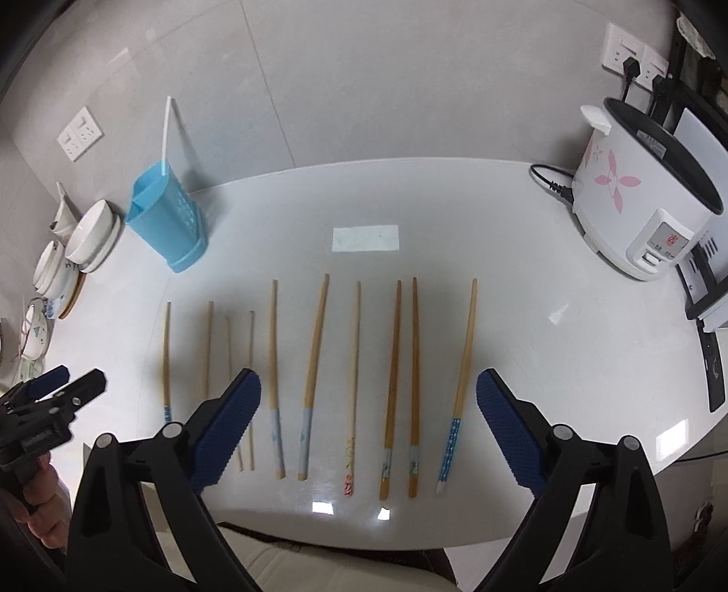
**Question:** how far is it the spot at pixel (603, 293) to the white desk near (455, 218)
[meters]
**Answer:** 0.246

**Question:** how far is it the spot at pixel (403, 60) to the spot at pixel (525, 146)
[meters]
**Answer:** 0.259

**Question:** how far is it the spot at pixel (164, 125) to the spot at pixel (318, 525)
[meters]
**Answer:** 0.601

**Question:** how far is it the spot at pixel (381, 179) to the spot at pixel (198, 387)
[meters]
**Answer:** 0.407

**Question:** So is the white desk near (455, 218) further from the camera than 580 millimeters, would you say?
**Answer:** No.

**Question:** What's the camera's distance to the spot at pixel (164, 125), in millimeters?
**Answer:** 305

